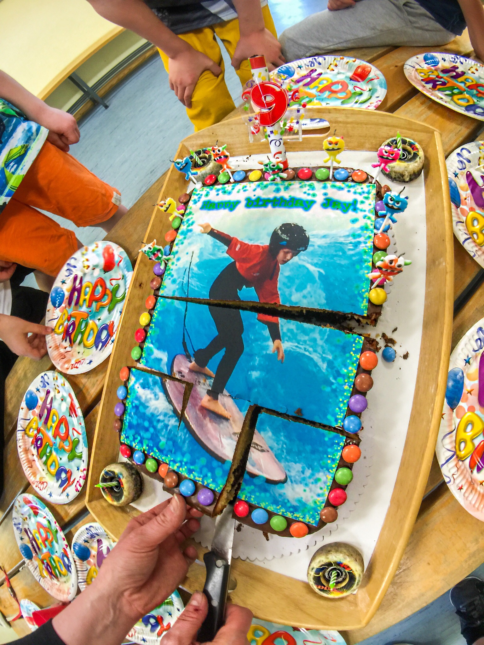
Q: Which one is more distant from the lens: the wooden serving tray or the paper plate at (x=86, y=307)?
1) the wooden serving tray 2) the paper plate
A: 2)
Q: Which one is more distant from the lens: pixel (x=139, y=414) or pixel (x=273, y=533)?
1) pixel (x=139, y=414) 2) pixel (x=273, y=533)
A: 1)
Q: Which one is more distant from the lens: pixel (x=219, y=28) or the birthday cake?
1) the birthday cake 2) pixel (x=219, y=28)
A: 2)
Q: depth from camera for pixel (x=275, y=207)
1) 1825 mm 2) 514 mm 3) 969 mm 4) 3437 mm
A: 2)
Q: The birthday cake at (x=259, y=342) from pixel (x=275, y=207), distance?
1) 161 mm 2) 102 mm
A: 1)
Q: Between the wooden serving tray at (x=426, y=394) and the paper plate at (x=86, y=307), what's the distance?
1) 279 mm 2) 487 mm 3) 160 mm
A: 2)
